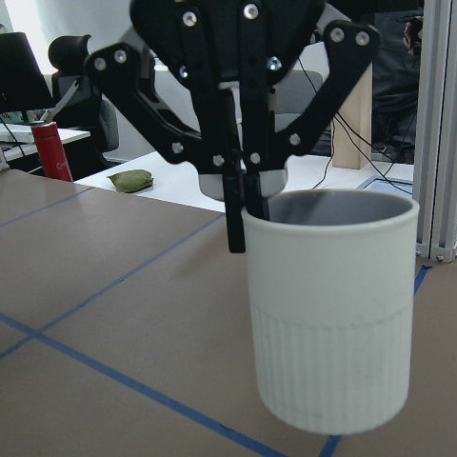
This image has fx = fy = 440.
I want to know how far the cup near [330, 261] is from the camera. Roughly 181 mm.
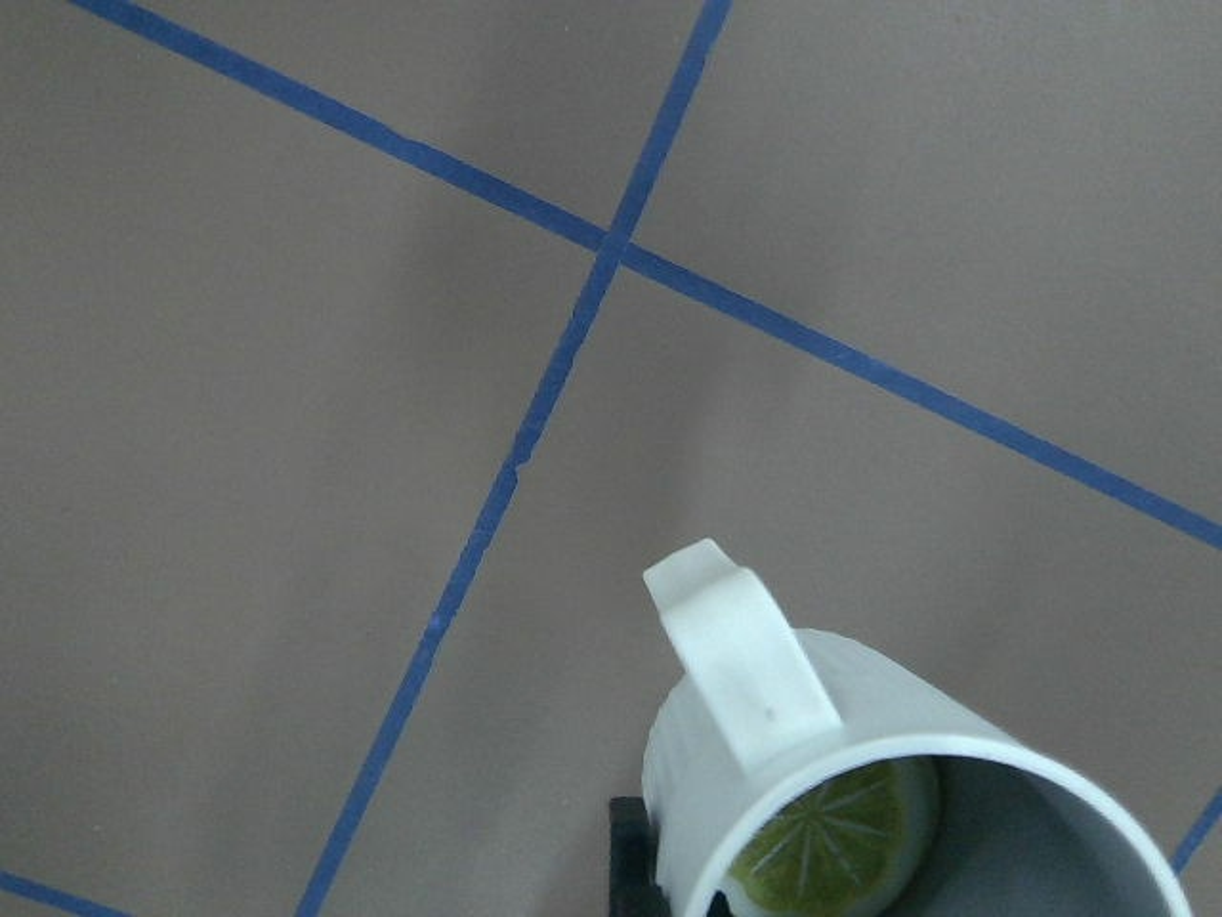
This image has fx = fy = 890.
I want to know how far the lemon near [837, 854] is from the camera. Roughly 213 mm.
